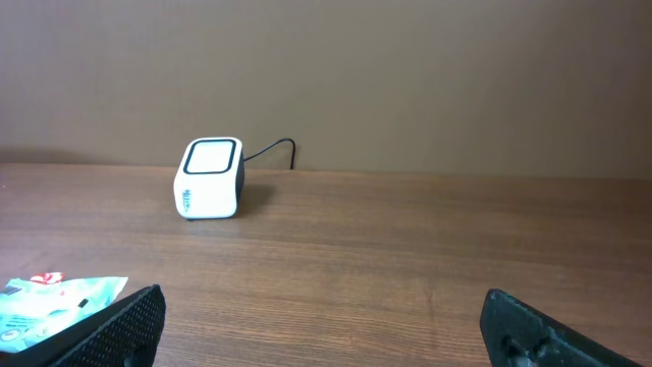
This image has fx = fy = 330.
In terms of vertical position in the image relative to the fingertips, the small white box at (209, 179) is further up.
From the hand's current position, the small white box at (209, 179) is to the left.
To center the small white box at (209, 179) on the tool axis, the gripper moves 16.5 centimeters to the left and 12.1 centimeters down.
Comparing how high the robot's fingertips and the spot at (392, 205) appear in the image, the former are lower.
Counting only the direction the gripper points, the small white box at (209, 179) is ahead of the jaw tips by 35.7 centimeters.
